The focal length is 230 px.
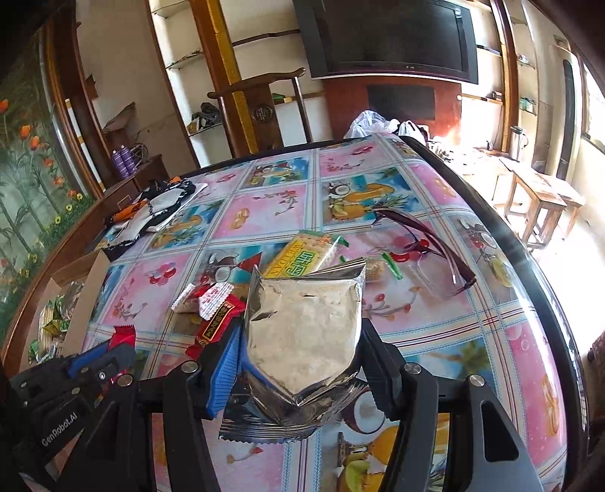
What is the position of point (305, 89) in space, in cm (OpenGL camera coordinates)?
(4.3, 109.1, -118.4)

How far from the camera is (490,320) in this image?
13.4cm

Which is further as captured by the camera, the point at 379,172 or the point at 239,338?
the point at 379,172

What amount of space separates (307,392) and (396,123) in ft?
4.739

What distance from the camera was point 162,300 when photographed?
239 mm

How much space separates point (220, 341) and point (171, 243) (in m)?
0.295

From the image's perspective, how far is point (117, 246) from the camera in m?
0.342

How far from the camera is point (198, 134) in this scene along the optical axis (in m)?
1.246

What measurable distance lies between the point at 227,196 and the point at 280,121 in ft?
3.973

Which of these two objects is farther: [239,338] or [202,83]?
[202,83]

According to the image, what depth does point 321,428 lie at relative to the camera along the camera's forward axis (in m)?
0.124

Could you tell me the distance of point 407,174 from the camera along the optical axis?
0.999ft

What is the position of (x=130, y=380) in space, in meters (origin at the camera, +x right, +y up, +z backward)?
(-0.062, -0.044, -0.060)

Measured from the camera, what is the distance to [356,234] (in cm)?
25.1

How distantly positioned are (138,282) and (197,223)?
0.138 meters

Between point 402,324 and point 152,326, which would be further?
point 152,326

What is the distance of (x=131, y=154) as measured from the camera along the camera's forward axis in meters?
1.132

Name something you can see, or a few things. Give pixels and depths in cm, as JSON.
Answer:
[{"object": "silver foil pouch", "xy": [303, 329], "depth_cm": 10.3}]
